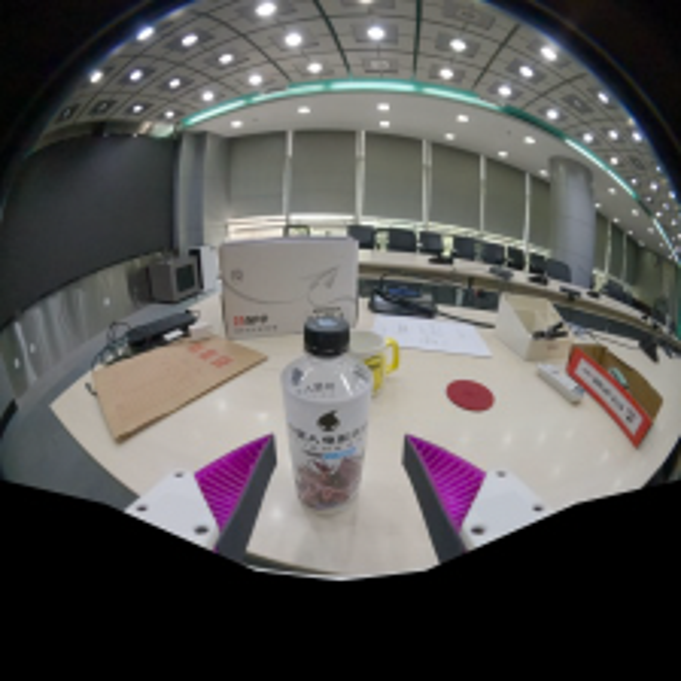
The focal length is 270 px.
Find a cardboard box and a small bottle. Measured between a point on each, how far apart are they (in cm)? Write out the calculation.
Cardboard box: at (272, 287), depth ~ 55.7 cm
Small bottle: at (326, 390), depth ~ 16.9 cm
Offset in the image plane ~ 20.4 cm
Depth offset = 55.7 - 16.9 = 38.8 cm
Distance = sqrt(offset in the image plane**2 + depth offset**2) = sqrt(20.4**2 + 38.8**2) = 43.8 cm
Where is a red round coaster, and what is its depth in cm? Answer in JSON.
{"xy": [472, 396], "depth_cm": 40.9}
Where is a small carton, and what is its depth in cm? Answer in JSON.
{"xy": [518, 317], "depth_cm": 55.2}
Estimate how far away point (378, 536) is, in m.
0.20
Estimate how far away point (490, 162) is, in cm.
410.1
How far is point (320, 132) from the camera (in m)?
3.95
